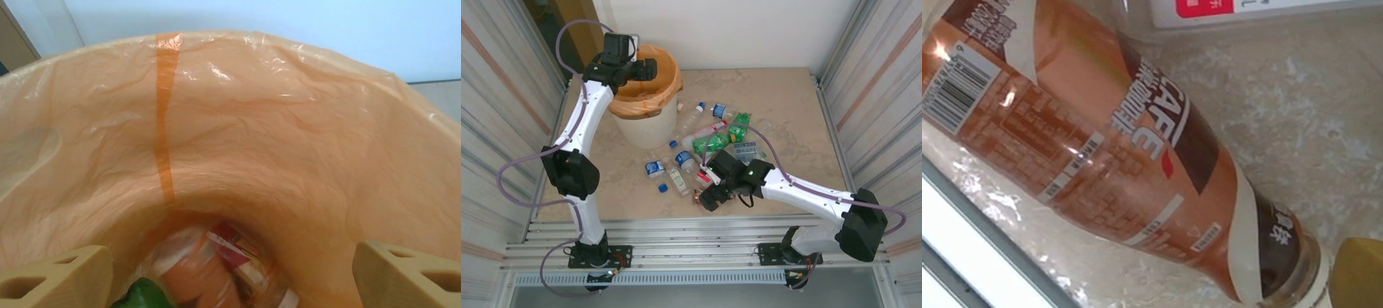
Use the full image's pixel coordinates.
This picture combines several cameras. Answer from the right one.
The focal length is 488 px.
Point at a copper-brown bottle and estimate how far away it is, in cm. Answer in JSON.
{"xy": [1088, 162], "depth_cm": 13.6}
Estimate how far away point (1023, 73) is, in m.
0.132
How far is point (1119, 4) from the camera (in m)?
0.160
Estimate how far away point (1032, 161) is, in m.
0.138
